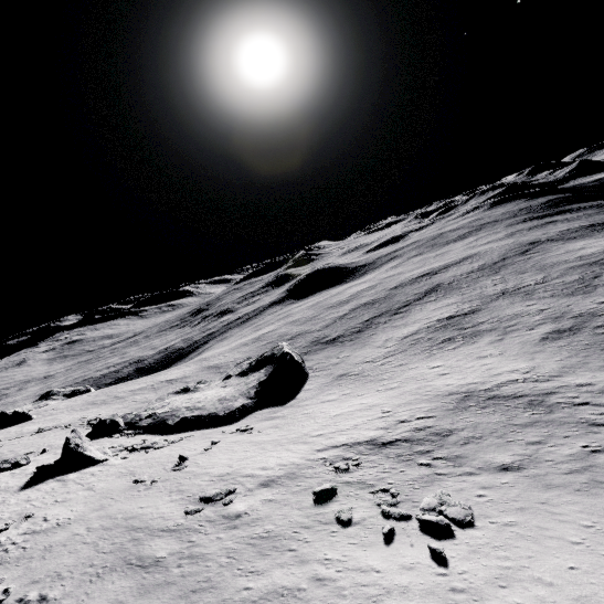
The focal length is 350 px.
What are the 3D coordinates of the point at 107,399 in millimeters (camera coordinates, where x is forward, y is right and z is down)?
(68166, -37701, 19193)

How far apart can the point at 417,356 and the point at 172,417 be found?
97.7 ft

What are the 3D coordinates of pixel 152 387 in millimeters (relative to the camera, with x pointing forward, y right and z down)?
(70971, -30093, 17524)

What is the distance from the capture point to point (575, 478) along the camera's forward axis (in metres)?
15.3

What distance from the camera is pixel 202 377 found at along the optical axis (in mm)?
70074

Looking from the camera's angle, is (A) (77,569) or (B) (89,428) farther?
(B) (89,428)

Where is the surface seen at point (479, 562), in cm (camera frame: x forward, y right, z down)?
(1153, 611, 899)

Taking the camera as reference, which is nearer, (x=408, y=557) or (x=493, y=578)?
(x=493, y=578)

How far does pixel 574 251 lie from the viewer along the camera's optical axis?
60113mm

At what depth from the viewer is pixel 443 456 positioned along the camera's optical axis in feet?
63.7

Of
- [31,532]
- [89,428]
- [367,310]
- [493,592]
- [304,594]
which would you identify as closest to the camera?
[493,592]

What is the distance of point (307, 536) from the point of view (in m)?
14.4

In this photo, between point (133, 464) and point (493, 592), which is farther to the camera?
point (133, 464)

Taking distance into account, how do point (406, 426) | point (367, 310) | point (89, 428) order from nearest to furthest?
point (406, 426) < point (89, 428) < point (367, 310)

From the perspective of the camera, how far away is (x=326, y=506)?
54.3ft

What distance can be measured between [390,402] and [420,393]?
8.75ft

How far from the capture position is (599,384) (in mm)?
23269

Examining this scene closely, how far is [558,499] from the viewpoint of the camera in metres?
14.2

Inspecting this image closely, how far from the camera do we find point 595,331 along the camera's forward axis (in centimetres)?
3174

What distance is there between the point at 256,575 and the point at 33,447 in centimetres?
3917

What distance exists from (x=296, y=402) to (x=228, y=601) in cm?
2849

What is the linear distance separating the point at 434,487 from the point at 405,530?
12.1ft

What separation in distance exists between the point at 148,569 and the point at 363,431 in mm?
15750
